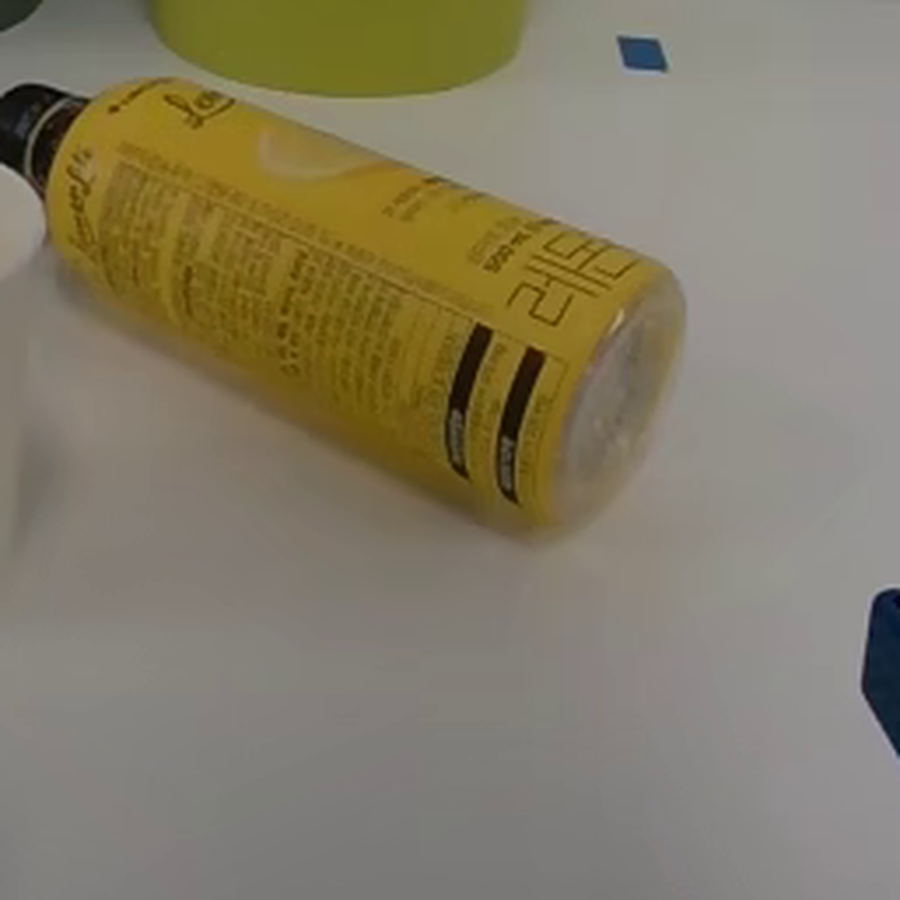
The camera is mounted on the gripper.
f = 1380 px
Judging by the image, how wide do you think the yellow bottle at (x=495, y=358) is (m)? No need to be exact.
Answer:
0.06 metres
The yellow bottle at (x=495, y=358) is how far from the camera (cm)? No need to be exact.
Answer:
29 centimetres
